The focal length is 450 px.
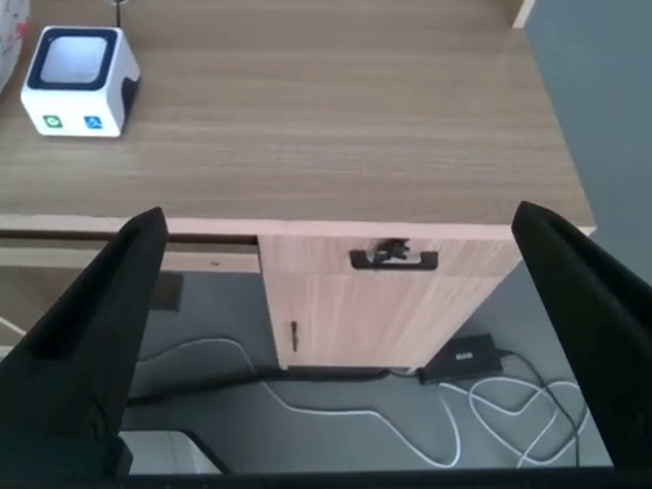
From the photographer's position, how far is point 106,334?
81 mm

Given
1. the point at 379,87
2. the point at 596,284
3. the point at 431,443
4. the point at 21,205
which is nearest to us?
the point at 596,284

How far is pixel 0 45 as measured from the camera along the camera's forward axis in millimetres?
497

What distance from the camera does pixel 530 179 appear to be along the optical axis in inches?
19.31

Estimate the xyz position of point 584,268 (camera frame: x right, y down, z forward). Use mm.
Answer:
(55, 5, 97)

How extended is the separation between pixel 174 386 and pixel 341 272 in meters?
0.657

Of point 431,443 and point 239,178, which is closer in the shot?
point 239,178

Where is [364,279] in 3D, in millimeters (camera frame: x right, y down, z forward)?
(52, 46, 605)

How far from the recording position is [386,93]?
0.547 meters

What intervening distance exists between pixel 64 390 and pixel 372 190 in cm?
41.7

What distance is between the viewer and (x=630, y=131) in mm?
1554

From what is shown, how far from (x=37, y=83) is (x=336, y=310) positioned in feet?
1.620

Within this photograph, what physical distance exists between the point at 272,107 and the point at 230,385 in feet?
2.522

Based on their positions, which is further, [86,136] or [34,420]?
[86,136]

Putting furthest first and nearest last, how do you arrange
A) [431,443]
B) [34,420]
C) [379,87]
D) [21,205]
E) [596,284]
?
[431,443] → [379,87] → [21,205] → [596,284] → [34,420]

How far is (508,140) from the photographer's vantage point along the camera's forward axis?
0.517 meters

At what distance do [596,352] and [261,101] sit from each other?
0.496 meters

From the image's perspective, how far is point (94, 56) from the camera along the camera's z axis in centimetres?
47.1

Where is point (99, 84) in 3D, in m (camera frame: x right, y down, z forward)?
(-0.240, -0.169, 0.456)

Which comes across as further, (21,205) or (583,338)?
(21,205)

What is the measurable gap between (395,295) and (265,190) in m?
0.291

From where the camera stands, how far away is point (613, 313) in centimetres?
8.6

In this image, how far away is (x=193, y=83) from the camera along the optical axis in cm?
53.9
